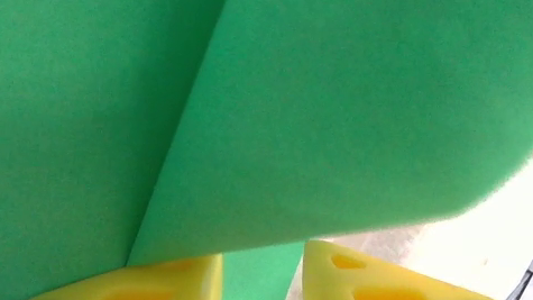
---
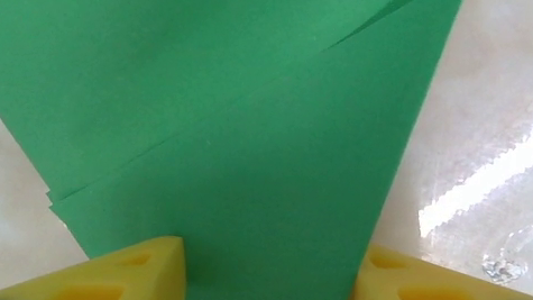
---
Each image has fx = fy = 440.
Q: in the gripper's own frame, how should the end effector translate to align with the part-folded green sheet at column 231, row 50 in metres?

0.006 left; 0.041 up

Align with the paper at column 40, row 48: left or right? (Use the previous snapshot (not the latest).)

left

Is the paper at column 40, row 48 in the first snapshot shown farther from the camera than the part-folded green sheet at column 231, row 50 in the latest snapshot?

No

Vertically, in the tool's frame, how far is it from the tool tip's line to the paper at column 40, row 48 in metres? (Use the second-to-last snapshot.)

0.054 up

